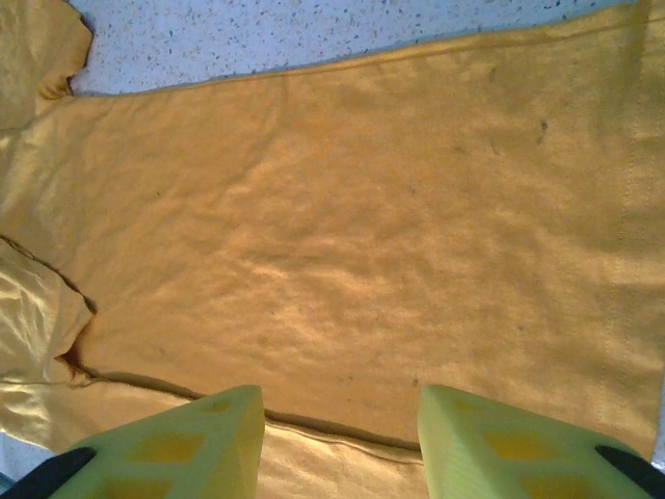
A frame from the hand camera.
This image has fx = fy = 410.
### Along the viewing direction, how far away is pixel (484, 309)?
approximately 0.200 meters

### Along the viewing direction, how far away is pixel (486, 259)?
approximately 0.197 meters

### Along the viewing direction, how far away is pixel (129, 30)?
approximately 0.297 meters

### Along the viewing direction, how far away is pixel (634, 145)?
approximately 0.165 meters

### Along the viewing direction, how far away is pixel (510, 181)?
approximately 0.189 meters

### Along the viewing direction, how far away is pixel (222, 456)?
approximately 0.065 meters

